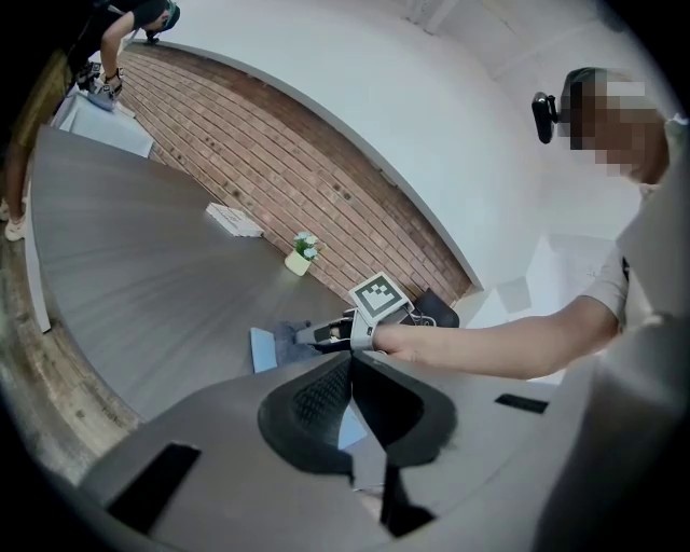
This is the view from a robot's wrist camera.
### Estimate how far from the lens the spot at (436, 337) is. Measure in centimeters. Just the number.
19.6

### Estimate how far from the lens the spot at (445, 331) is. Measure in centimeters. Just the number.
19.9

### Estimate how far from the lens the spot at (463, 177) is. Measure in centimeters. Just the number.
73.4

### Estimate how far from the lens the spot at (349, 194) is. Measure in centimeters. Just the number.
80.8

### Estimate how far from the lens the spot at (346, 257) is. Measure in centimeters. Just the number.
87.7

